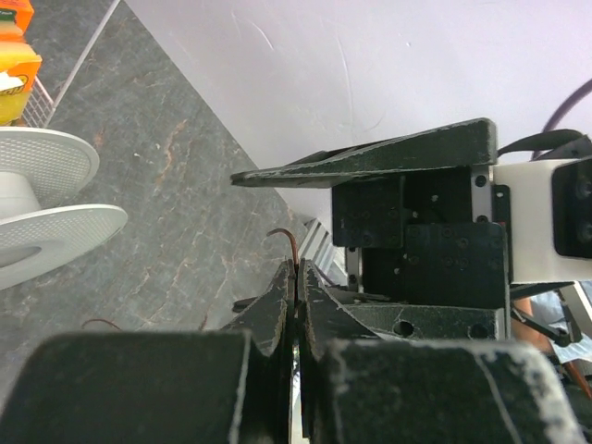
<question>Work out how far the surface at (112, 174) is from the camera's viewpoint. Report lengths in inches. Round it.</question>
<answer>Roughly 20 in.</answer>
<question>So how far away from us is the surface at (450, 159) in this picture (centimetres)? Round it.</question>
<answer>Roughly 17 cm.</answer>
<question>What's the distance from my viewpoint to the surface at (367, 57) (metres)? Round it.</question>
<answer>Roughly 0.64 m.</answer>
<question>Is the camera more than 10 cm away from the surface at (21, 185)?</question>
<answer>Yes.</answer>
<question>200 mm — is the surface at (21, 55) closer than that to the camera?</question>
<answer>No.</answer>
